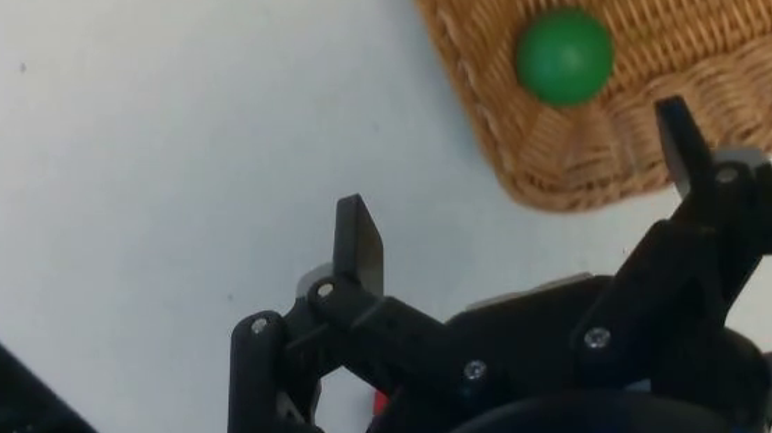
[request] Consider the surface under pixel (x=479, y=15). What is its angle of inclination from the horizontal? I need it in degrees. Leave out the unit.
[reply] 65
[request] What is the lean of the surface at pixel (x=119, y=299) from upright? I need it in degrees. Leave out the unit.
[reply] 90
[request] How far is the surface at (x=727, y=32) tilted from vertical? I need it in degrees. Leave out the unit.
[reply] 86
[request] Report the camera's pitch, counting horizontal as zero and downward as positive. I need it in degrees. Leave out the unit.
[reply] 51
